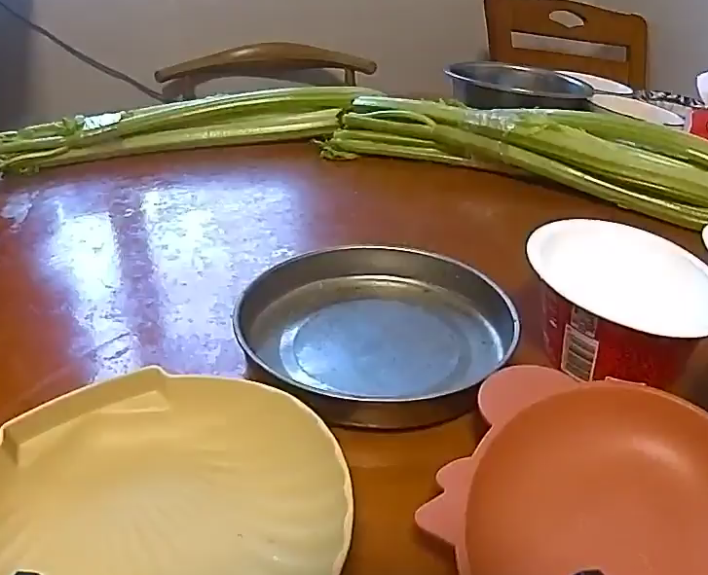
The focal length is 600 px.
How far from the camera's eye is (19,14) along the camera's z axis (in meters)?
1.153

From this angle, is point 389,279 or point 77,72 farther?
point 77,72

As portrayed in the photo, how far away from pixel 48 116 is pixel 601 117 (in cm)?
129.1

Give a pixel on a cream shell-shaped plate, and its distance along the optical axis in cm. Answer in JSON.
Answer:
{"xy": [155, 533], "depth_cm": 19.4}

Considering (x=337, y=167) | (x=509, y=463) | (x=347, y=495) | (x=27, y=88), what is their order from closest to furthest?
1. (x=347, y=495)
2. (x=509, y=463)
3. (x=337, y=167)
4. (x=27, y=88)

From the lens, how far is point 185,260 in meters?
0.382

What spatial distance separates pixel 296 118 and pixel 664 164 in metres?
0.345

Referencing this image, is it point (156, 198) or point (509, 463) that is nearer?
point (509, 463)

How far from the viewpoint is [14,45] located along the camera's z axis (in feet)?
3.892

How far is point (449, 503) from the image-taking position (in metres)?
0.185

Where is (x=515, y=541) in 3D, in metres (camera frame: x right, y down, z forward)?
(0.058, 0.086, 0.189)

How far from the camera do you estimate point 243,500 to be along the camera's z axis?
0.208 metres

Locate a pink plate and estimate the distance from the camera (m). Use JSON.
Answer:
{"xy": [632, 553], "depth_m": 0.189}

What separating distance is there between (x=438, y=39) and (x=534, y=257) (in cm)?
130.5

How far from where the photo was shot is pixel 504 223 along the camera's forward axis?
44.0 cm

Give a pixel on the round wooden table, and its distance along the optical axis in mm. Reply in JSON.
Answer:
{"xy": [145, 241], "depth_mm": 408}

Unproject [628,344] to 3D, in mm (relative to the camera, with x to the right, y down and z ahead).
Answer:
(122, 21, 246)

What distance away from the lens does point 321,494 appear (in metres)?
0.197

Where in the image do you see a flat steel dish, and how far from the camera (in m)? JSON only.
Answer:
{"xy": [374, 334], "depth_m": 0.311}

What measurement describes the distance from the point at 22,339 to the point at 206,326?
112 mm

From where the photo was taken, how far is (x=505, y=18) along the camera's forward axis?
3.954ft
